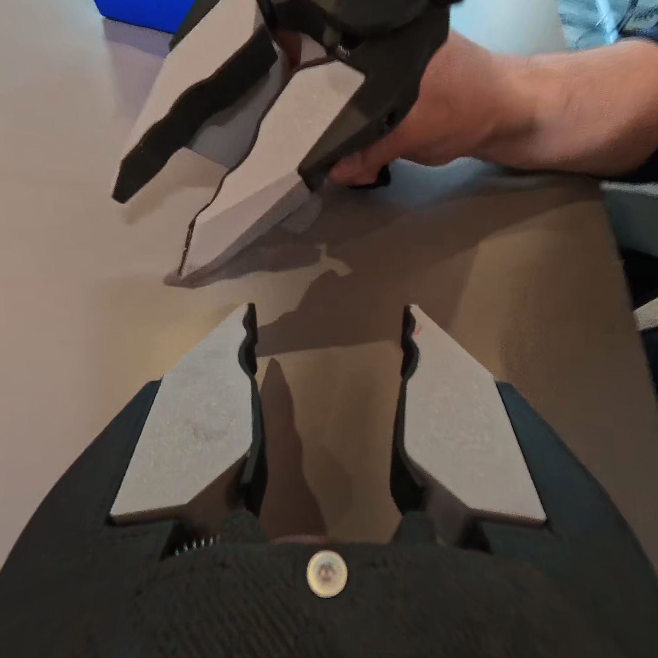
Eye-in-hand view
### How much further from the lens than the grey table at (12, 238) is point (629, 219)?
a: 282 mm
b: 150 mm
b

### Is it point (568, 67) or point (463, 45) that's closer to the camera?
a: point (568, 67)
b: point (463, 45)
b

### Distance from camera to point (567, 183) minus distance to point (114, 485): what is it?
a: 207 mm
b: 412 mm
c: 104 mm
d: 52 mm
a

